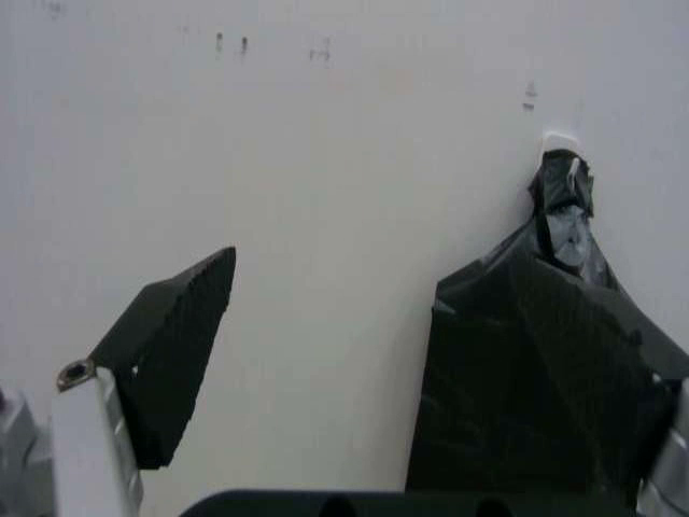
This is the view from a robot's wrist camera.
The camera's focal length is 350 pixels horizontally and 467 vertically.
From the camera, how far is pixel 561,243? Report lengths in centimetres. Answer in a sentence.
Along the camera's viewing axis, pixel 561,243 is 41.8 cm out.
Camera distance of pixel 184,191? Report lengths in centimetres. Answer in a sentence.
The image puts pixel 184,191 at a depth of 44.2 cm.
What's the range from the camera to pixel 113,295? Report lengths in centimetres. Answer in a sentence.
Along the camera's viewing axis, pixel 113,295 is 44.9 cm out.
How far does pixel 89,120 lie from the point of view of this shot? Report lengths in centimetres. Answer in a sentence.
Pixel 89,120 lies at roughly 42.3 cm from the camera.
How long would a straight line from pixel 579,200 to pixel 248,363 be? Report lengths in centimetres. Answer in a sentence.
Measured in 3D, the distance from pixel 579,200 to pixel 248,363 is 45.4 cm.
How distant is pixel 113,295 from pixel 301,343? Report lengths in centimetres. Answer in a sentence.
Measured point to point, pixel 301,343 and pixel 113,295 are 24.8 cm apart.
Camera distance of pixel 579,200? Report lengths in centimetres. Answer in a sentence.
The depth at pixel 579,200 is 43.4 cm.
